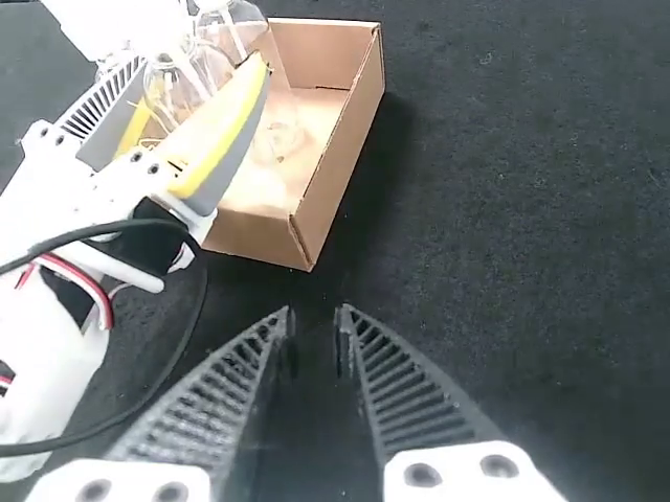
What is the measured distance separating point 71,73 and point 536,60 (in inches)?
14.00

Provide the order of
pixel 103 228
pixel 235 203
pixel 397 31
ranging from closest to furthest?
pixel 103 228
pixel 235 203
pixel 397 31

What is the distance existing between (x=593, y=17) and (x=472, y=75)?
93 mm

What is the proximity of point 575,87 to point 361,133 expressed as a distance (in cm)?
13.3

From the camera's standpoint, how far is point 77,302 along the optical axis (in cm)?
18.0

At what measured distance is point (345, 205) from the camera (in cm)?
27.4

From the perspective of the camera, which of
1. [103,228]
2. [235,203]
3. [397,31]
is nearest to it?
[103,228]

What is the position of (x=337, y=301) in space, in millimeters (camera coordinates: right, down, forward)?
(5, 28, 244)

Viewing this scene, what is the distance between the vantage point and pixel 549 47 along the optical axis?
0.31 m

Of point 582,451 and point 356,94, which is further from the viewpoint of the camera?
point 356,94

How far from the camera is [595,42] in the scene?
305 millimetres

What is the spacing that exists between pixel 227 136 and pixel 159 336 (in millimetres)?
120

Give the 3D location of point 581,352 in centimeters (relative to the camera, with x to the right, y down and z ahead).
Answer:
(11.2, 4.7, 21.1)

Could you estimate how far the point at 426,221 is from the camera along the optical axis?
25.9 centimetres

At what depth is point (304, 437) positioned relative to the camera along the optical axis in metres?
0.21

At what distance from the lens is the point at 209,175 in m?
0.19

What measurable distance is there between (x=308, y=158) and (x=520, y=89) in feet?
0.46

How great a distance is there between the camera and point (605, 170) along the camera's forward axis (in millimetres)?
256

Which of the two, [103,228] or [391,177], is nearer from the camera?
[103,228]

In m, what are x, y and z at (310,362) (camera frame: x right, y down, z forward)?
(-0.009, 0.056, 0.230)

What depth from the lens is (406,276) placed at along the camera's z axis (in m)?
0.24

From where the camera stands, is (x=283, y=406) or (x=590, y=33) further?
(x=590, y=33)

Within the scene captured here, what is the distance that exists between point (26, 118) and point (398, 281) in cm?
32.2
